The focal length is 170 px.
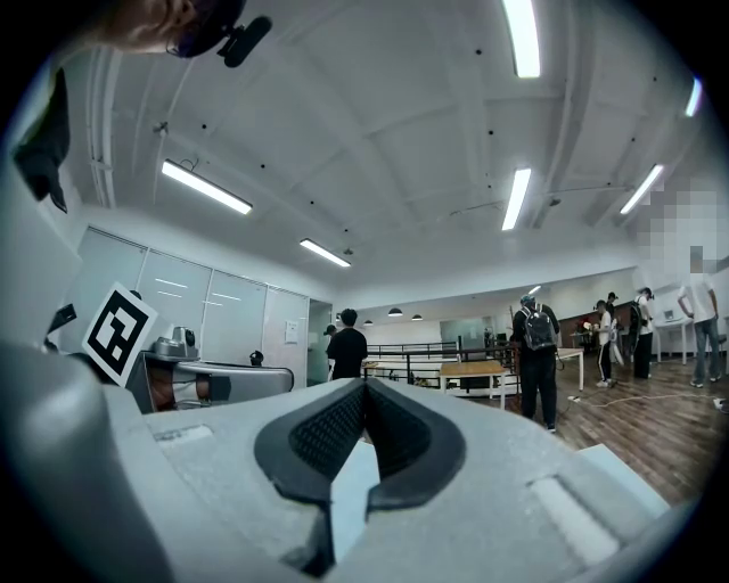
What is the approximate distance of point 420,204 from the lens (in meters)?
2.906

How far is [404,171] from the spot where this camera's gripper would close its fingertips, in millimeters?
2931

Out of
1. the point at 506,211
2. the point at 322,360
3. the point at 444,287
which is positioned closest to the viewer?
the point at 506,211

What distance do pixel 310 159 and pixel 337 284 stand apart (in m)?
3.366

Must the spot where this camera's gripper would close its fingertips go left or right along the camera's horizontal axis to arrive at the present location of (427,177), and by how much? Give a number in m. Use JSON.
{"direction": "right", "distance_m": 0.976}

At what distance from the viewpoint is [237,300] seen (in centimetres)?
257.6

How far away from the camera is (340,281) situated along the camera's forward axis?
5007 mm

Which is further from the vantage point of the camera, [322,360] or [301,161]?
[322,360]

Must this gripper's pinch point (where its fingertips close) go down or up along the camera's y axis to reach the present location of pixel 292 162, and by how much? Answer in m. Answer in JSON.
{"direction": "up", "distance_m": 1.949}

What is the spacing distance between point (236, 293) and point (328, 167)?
2.558 meters

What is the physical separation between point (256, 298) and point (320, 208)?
2079 mm

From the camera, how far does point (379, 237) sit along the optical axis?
3.912 meters

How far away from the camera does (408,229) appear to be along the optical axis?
360.4 centimetres

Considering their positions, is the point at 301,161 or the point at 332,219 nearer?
the point at 301,161

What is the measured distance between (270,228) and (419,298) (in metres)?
3.579

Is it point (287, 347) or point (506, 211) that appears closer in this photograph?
point (506, 211)

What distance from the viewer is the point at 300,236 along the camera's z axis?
3519 mm

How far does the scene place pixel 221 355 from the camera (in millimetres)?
2200

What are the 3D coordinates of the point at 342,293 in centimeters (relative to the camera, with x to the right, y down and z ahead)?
(-69.1, 2.1, 488.8)

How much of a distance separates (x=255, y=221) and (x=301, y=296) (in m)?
1.899

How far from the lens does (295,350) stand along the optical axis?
3501mm

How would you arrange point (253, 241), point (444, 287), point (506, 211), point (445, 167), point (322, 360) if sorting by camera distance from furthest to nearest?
point (322, 360) → point (444, 287) → point (253, 241) → point (445, 167) → point (506, 211)

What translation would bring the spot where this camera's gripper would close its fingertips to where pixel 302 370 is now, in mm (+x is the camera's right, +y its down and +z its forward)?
(-1440, 1721, 3451)

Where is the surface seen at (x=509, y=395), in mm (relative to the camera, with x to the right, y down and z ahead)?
(2711, 1953, 2376)

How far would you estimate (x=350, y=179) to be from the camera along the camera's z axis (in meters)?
2.419

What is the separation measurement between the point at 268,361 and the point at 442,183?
4.465 m

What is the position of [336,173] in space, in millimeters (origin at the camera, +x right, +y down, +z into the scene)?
(-456, -1830, 2305)
